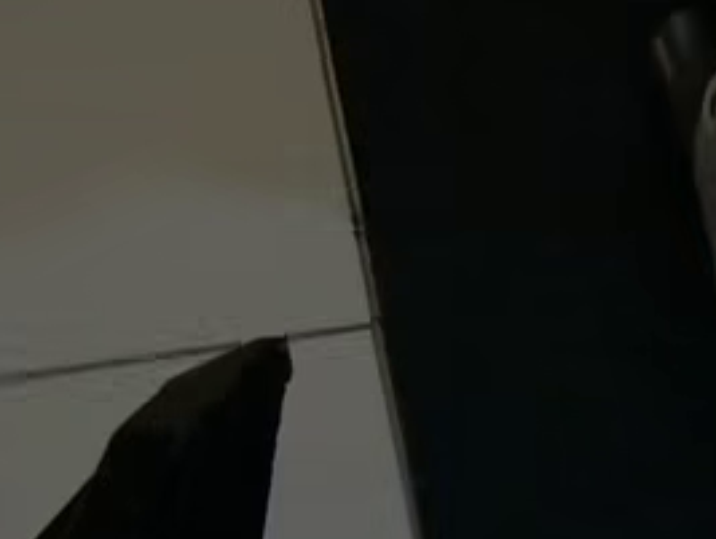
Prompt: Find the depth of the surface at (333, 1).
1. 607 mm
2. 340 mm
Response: 1

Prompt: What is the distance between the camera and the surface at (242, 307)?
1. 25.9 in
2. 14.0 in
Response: 1

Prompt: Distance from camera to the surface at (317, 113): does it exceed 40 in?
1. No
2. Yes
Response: 1

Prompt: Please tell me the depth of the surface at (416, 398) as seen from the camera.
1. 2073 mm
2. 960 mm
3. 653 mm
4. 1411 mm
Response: 3

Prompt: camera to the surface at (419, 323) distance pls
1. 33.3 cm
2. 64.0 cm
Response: 2

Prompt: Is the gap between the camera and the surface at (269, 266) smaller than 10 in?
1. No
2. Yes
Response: 1

